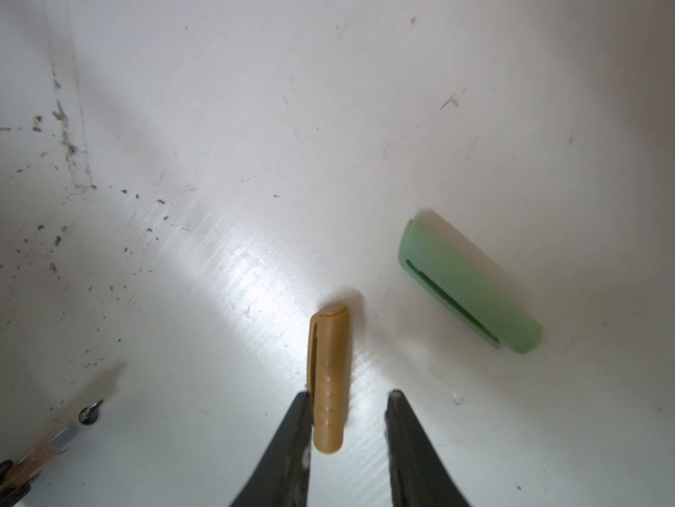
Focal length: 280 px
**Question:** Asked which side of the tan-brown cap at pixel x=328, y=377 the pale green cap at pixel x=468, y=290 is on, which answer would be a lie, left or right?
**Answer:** left

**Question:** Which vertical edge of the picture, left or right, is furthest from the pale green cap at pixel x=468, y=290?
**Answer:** left

